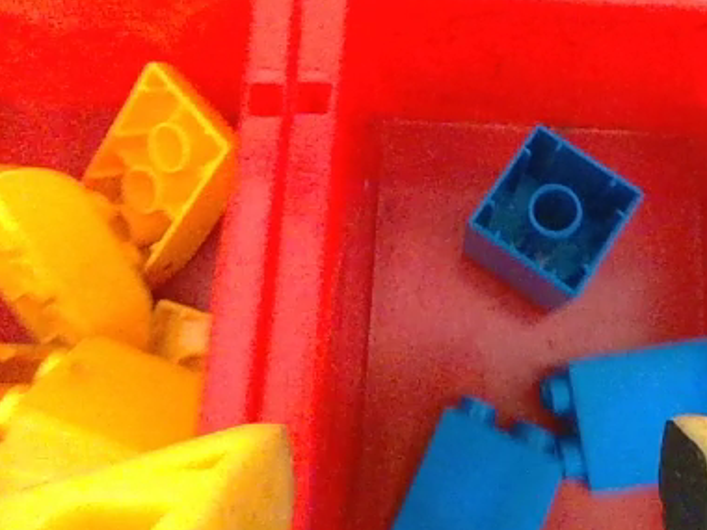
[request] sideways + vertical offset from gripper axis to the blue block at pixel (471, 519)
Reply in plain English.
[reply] Aligning the claw with the blue block at pixel (471, 519) in gripper coordinates takes 0.1 in right and 2.8 in down.
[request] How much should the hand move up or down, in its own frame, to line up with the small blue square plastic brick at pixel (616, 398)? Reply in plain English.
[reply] In the gripper's frame, the vertical correction needed to align with the small blue square plastic brick at pixel (616, 398) is 2.0 in down.
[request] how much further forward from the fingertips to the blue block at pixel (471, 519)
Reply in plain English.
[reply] Counting only the direction the gripper points, the blue block at pixel (471, 519) is ahead of the jaw tips by 1.9 in.
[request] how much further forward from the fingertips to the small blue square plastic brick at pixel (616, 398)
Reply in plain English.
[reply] Counting only the direction the gripper points, the small blue square plastic brick at pixel (616, 398) is ahead of the jaw tips by 2.7 in.
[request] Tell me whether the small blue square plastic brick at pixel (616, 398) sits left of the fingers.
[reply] No
